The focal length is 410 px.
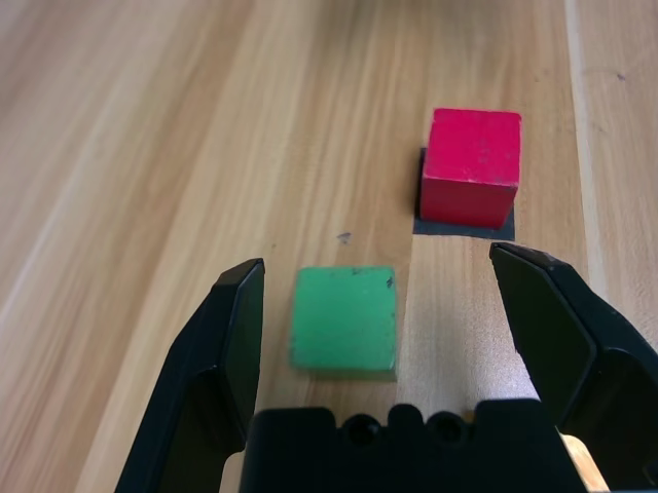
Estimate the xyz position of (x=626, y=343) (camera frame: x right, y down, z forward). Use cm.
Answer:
(5.3, 1.7, 7.2)

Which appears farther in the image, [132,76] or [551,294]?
[132,76]

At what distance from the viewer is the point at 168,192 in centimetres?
23.8

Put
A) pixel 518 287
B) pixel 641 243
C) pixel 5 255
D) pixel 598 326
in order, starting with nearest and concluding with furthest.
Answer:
1. pixel 598 326
2. pixel 518 287
3. pixel 641 243
4. pixel 5 255

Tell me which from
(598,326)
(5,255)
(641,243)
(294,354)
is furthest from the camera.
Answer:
(5,255)

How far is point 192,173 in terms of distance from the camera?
240 mm

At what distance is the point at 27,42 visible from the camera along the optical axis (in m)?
0.306

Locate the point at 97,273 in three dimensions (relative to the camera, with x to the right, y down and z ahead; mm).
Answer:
(-129, 14, 225)

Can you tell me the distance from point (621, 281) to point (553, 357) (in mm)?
129

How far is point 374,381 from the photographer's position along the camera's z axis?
174 millimetres

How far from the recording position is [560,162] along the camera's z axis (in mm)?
208

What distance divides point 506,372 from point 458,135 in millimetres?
105

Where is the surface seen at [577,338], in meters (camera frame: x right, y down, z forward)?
(0.048, 0.018, 0.079)

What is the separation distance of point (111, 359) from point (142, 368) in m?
0.019

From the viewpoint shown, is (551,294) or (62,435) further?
(62,435)

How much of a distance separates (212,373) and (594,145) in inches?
8.70

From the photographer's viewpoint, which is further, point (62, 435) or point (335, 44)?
point (335, 44)

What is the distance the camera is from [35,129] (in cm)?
27.2

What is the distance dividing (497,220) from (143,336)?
184mm

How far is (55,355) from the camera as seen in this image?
8.29 inches

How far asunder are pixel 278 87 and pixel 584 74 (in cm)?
17.8

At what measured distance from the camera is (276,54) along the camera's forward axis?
26.8cm

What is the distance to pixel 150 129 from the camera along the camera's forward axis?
0.259 meters
